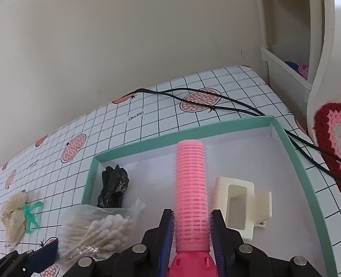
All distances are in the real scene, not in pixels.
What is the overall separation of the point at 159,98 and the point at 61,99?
0.326 metres

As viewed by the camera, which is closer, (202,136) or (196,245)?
(196,245)

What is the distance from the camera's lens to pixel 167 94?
31.5 cm

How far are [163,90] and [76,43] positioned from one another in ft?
0.867

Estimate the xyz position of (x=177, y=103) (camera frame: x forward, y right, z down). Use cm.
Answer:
(29.8, 1.1, -5.8)

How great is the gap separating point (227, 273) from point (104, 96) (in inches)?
19.31

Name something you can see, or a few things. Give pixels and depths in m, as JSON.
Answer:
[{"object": "pink hair roller", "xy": [191, 188], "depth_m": 0.112}]

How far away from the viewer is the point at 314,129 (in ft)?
0.564

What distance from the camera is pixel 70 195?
0.237m

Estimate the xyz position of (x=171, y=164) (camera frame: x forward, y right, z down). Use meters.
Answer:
(0.207, 0.001, 0.030)

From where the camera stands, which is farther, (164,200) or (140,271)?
(164,200)

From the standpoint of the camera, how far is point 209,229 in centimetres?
10.0

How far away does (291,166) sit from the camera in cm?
15.2

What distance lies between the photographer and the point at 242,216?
120 mm

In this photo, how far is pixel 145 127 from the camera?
28.0 centimetres

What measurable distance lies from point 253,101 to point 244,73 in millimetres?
98

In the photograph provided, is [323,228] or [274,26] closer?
[323,228]

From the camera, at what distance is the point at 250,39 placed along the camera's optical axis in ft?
1.204
